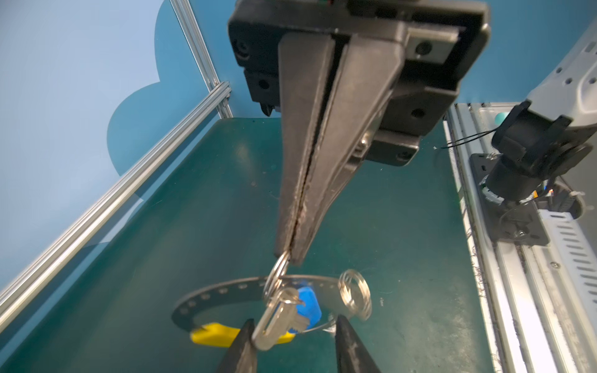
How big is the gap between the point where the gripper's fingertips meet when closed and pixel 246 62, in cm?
11.4

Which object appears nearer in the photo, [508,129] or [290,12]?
[290,12]

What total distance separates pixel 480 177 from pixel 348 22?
46.0cm

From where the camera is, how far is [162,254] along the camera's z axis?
0.41 meters

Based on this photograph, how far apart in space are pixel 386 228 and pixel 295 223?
337 millimetres

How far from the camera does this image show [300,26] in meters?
0.08

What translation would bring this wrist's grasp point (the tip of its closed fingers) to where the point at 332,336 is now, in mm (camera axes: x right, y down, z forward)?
(51, 124, 188)

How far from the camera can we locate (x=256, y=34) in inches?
3.41

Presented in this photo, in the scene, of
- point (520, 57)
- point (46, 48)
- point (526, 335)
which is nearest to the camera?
point (526, 335)

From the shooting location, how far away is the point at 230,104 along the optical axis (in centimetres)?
71.5

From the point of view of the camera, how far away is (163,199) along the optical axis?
51.0cm

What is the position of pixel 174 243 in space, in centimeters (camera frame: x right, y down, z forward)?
(-24.3, 8.3, 42.1)

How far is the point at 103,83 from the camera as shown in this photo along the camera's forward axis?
42.9 cm

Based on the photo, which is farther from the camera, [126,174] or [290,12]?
[126,174]

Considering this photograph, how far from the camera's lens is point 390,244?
0.35 m

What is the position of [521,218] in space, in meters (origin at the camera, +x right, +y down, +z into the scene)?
(0.364, 0.028, 0.334)

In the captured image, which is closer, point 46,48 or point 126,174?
point 46,48

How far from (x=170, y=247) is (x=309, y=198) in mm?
434

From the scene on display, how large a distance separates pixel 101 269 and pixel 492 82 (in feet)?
3.10

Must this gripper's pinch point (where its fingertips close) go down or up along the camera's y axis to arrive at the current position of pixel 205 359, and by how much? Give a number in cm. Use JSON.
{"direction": "down", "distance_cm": 15.8}

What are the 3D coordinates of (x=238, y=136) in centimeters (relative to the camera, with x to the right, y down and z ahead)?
(-16.9, -17.6, 63.1)

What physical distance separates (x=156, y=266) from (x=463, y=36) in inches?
19.14

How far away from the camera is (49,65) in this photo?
1.182 ft

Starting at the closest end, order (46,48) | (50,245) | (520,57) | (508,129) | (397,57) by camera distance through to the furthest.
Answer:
(397,57) < (508,129) < (46,48) < (50,245) < (520,57)

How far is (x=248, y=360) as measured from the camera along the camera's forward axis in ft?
0.24

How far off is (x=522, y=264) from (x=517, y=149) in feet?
0.52

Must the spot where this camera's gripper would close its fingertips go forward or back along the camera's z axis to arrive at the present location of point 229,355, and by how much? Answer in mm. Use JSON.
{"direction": "back", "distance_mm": 24}
